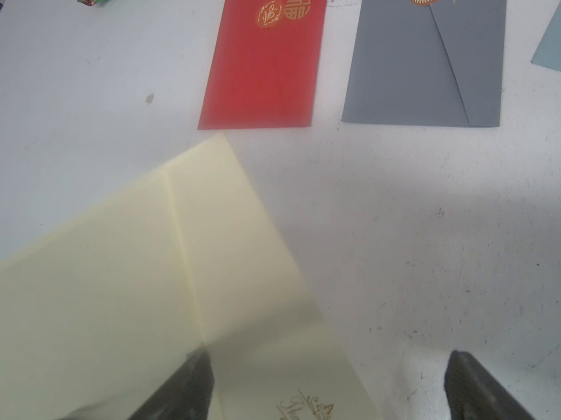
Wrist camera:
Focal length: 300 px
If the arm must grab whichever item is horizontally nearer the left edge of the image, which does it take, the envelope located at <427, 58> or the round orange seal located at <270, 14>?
the round orange seal
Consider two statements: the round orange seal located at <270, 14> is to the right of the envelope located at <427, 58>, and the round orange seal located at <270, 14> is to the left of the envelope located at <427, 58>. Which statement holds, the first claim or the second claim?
the second claim
